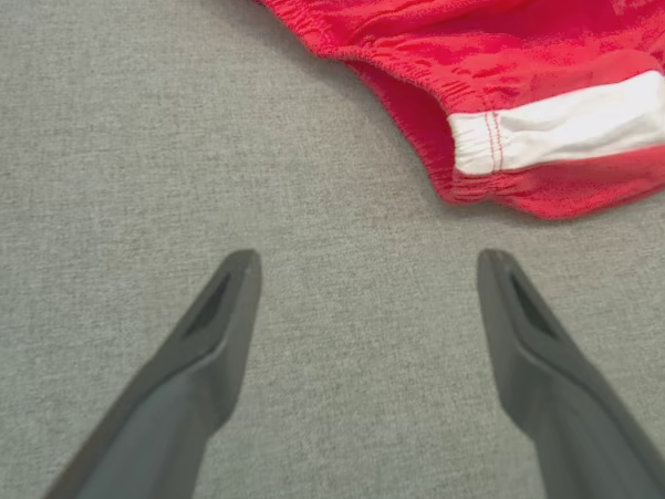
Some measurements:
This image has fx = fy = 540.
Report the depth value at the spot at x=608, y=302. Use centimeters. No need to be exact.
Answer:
21 cm
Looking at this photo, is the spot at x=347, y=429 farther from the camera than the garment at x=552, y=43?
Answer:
Nope
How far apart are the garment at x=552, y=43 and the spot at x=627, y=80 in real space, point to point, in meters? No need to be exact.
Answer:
0.07 m
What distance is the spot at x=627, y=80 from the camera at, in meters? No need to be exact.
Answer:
0.21 m
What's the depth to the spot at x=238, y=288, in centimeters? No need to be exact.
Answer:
9 cm
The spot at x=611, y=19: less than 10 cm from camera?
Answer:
Nope
